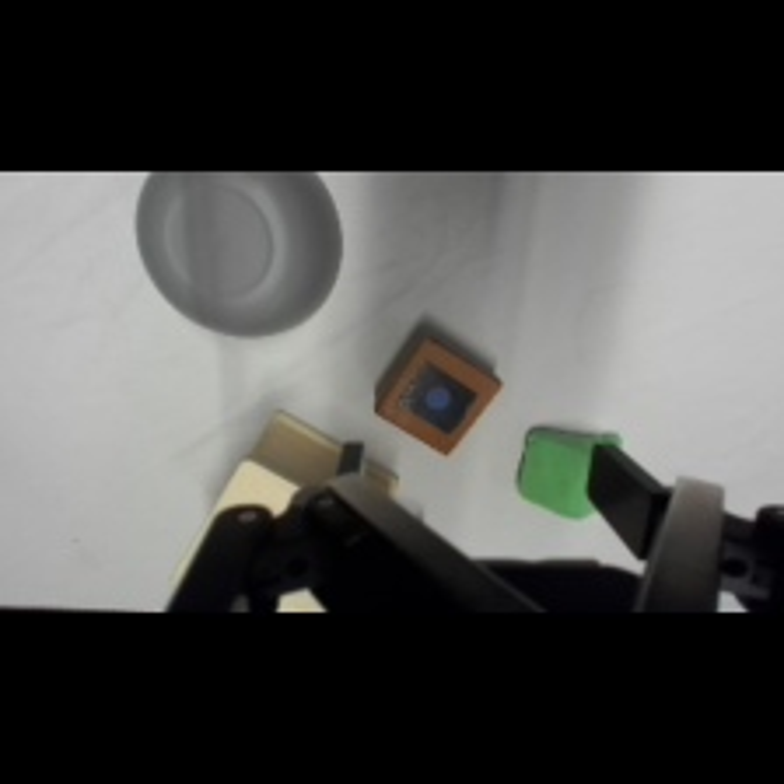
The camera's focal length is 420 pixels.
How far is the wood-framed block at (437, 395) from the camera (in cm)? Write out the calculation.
Actual span ≈ 8.8 cm
Edges: (397, 370), (474, 419)
Apparent span = sqrt((474 - 397)^2 + (419 - 370)^2) = 91 px
Depth = focal length * actual span / apparent span = 420 * 8.8 / 91 = 40.6 cm
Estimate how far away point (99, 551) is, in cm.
50.1
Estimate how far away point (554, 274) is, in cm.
39.9
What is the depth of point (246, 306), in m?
0.354
